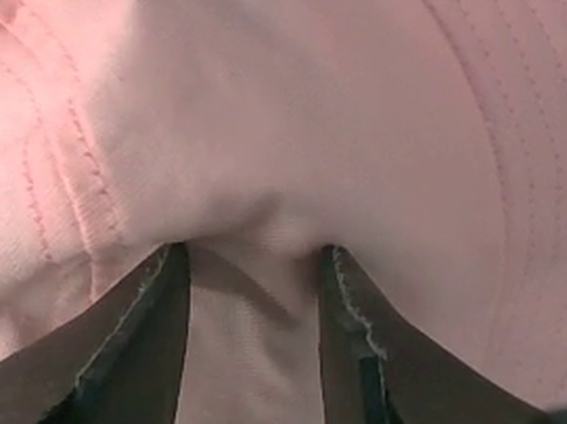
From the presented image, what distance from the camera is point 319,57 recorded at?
157 mm

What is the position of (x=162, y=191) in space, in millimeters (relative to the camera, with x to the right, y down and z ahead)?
(-20, -4, 138)

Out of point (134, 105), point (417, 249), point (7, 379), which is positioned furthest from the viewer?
point (417, 249)

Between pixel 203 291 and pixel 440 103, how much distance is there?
63 mm

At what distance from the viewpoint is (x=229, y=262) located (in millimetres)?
151

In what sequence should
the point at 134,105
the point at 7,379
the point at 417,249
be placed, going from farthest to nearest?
the point at 417,249 → the point at 134,105 → the point at 7,379

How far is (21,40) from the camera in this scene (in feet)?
0.47

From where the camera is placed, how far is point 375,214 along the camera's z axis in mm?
156

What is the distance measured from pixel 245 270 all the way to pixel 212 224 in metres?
0.01

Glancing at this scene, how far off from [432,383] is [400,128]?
0.276 ft

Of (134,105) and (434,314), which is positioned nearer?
(134,105)

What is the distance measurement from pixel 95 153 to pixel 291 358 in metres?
0.06

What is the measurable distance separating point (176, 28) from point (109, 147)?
0.03m

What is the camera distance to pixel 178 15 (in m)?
0.14

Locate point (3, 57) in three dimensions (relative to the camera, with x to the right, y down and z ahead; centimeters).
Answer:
(-5.0, -2.8, 14.5)

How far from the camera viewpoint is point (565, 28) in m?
0.18

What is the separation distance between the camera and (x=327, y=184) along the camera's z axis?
15.0 cm

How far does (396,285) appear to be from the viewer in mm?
161

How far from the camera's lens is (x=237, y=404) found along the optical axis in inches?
6.26

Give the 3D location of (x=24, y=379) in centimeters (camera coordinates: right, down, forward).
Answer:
(-2.7, 1.7, 8.6)

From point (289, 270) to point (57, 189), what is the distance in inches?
1.75

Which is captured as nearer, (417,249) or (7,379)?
(7,379)
